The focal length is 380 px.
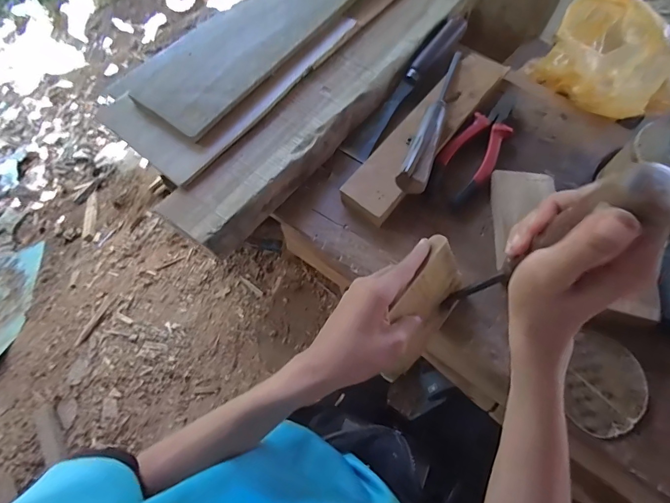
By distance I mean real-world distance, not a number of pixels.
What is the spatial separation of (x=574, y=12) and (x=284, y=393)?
0.528 meters

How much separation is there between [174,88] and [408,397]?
0.931 metres

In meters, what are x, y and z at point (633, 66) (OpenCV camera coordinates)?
(0.324, -0.200, 0.374)

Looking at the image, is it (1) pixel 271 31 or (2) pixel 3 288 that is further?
(2) pixel 3 288

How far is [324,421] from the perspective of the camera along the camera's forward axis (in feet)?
1.538

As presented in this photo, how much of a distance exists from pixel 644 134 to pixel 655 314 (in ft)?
0.608

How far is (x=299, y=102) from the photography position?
45.5cm

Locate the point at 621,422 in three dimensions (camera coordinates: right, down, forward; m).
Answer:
(0.261, 0.154, 0.336)

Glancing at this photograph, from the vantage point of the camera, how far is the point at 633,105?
1.330 ft

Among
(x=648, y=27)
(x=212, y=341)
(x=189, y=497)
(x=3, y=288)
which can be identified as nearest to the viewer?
(x=189, y=497)

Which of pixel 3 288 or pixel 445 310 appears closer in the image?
pixel 445 310

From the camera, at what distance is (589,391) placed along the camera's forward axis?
0.349 meters

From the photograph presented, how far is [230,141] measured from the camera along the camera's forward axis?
0.431 meters

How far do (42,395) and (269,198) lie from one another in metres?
1.186

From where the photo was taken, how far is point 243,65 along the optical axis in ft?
1.488

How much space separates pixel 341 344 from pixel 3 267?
1.935 m

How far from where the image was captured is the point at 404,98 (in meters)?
0.476

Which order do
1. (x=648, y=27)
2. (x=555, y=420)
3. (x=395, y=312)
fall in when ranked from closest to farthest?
(x=555, y=420), (x=395, y=312), (x=648, y=27)

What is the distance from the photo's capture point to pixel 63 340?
129.3cm

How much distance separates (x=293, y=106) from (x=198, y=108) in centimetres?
10.8

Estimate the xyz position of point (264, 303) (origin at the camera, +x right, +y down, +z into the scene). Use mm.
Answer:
(-211, 154, 1188)

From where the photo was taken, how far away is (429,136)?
0.410 meters

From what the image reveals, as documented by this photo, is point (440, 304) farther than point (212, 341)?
No
